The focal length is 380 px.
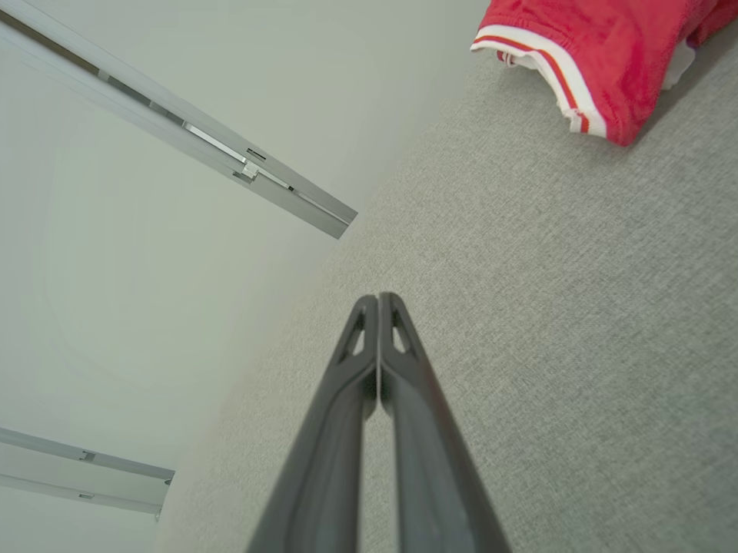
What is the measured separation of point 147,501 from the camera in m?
1.114

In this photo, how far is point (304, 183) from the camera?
0.740 meters

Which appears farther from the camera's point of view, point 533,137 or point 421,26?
point 421,26

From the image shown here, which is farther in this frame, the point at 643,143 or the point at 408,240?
the point at 408,240

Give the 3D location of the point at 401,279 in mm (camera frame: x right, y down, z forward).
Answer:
(25, 2, 292)

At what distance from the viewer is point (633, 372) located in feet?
0.479

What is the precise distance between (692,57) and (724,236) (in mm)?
100

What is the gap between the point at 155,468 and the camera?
1156 millimetres

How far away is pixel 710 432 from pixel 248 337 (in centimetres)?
91.0

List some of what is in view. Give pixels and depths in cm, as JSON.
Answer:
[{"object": "garment", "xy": [603, 54], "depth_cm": 18.7}]

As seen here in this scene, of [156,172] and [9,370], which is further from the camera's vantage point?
[9,370]

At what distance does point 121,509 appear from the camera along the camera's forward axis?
106.3cm

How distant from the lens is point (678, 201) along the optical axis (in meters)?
0.158

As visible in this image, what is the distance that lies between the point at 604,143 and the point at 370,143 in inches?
21.99

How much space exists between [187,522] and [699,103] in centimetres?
57.9

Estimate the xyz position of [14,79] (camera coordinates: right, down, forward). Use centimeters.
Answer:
(-55.9, -31.2, 55.8)

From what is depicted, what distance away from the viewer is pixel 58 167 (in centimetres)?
64.1

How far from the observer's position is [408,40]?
2.061 ft
